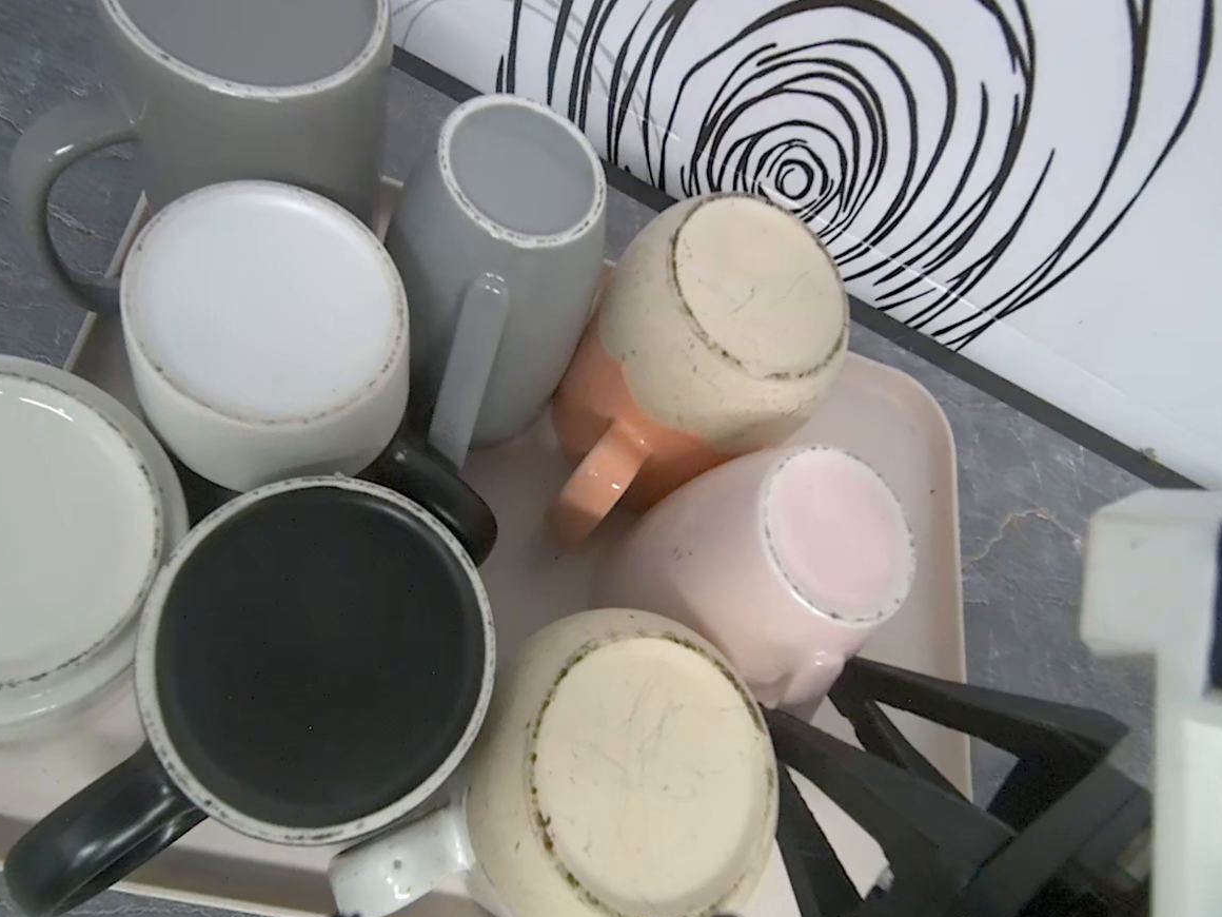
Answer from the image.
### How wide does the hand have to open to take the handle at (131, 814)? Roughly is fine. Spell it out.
twenty-one millimetres

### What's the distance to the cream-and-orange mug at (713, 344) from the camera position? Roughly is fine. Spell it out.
two hundred twenty-six millimetres

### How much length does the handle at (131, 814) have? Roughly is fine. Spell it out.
forty-two millimetres

